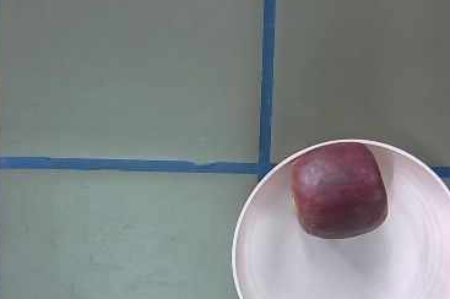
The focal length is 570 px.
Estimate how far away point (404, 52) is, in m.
0.488
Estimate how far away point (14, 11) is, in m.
0.486
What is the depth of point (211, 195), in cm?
50.6
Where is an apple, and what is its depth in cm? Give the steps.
Location: (340, 195)
Opposite edges: (328, 144), (348, 237)
Apparent span = sqrt((348 - 328)^2 + (237 - 144)^2) = 95 px
Real span: about 7.5 cm
Depth = focal length * real span / apparent span = 570 * 7.5 / 95 = 45.0 cm
